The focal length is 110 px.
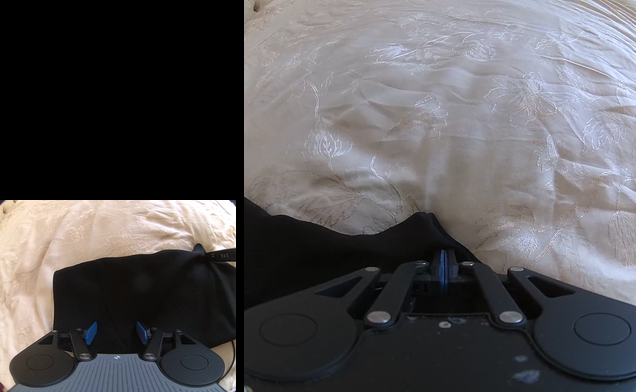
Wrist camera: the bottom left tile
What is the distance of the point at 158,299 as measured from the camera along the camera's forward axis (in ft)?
0.468

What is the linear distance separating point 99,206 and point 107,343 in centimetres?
32.6

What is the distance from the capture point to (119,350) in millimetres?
142

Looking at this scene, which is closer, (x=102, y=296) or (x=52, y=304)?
(x=102, y=296)

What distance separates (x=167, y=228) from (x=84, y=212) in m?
0.218

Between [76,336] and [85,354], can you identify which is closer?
[85,354]

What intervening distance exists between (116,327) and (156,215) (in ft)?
0.861

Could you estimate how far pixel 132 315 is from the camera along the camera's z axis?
0.144m

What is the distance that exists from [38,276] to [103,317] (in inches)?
7.28

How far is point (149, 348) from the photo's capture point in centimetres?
6.8

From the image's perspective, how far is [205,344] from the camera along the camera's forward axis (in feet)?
0.410

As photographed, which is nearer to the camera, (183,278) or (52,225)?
(183,278)

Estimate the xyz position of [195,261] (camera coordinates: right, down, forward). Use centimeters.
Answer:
(13.1, -6.3, 14.0)

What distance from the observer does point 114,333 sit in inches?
5.64

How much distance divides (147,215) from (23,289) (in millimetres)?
351

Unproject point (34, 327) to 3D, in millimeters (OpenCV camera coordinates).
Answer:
(-168, 57, 171)

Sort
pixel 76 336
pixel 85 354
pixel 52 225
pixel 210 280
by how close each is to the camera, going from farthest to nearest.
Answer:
pixel 52 225 → pixel 210 280 → pixel 76 336 → pixel 85 354

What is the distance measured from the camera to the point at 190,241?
0.576ft

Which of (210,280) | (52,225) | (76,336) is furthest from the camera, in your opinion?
(52,225)

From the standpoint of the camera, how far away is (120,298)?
14.8 cm

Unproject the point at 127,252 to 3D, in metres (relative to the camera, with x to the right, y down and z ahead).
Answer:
(0.017, -0.082, 0.182)

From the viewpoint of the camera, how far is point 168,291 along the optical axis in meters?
0.142

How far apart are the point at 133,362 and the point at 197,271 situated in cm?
16.7
